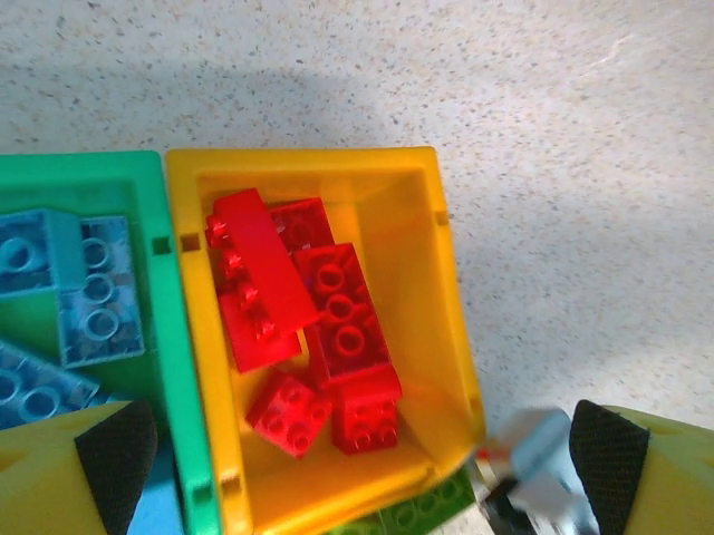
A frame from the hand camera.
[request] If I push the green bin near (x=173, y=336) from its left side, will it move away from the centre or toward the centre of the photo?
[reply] Toward the centre.
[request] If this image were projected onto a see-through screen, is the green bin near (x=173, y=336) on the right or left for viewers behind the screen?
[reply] Right.
